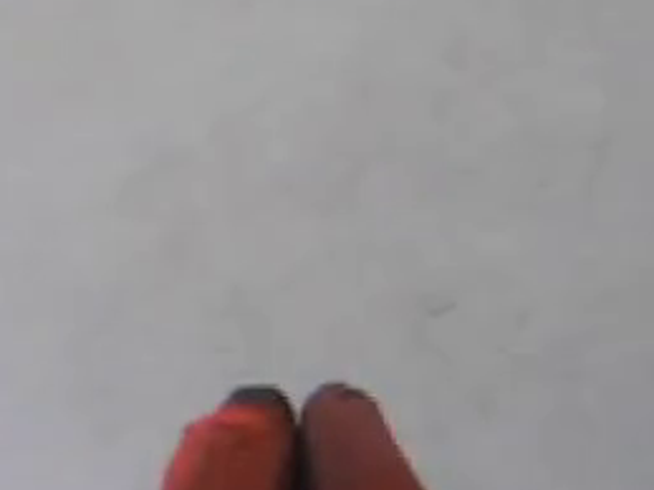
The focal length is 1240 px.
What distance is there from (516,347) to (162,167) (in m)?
0.095

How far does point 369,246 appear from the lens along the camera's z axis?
298 millimetres

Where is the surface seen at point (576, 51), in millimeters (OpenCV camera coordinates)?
(59, -46, 293)

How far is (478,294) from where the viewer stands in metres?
0.295

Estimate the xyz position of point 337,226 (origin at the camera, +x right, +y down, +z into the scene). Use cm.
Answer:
(0.2, -0.5, 29.9)

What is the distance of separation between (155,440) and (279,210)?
63 mm

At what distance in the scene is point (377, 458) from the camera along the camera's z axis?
0.336 ft

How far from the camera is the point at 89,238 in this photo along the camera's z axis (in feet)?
1.003

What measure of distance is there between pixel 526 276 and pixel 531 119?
37mm

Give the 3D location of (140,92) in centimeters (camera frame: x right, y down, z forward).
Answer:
(-4.6, -3.8, 30.5)

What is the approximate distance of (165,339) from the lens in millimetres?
303

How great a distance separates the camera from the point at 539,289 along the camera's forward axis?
29.3 centimetres

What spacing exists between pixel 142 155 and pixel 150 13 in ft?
0.116

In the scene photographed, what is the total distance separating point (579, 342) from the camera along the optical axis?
0.957 feet

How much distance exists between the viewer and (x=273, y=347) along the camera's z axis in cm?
30.1

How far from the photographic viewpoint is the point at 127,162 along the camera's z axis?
0.305 metres

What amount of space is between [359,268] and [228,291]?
0.032m

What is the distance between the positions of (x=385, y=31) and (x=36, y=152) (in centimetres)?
9.2
